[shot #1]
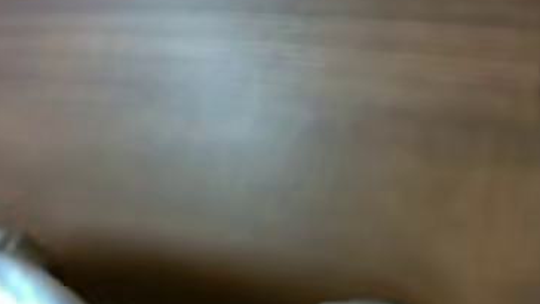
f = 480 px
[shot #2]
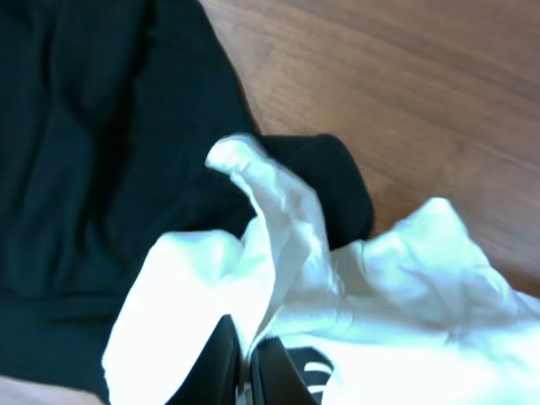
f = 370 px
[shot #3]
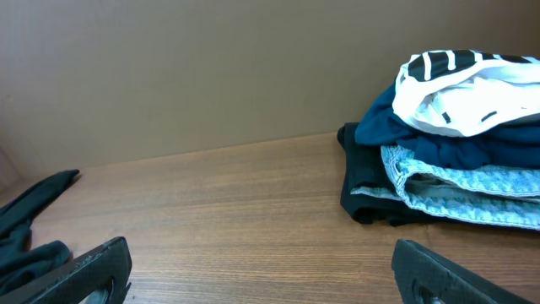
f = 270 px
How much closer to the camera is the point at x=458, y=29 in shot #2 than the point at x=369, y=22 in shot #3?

19.5 centimeters

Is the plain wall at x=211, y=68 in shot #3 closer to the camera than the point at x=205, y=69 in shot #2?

Nope

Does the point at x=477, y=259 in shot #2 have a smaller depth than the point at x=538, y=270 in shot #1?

Nope

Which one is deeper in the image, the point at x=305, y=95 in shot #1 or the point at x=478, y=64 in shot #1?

The point at x=305, y=95 in shot #1

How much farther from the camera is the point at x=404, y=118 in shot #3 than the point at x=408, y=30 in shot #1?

12.5 centimeters

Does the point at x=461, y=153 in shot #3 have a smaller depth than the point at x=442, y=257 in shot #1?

Nope

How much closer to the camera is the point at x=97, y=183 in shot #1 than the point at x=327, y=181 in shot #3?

16.0 centimeters

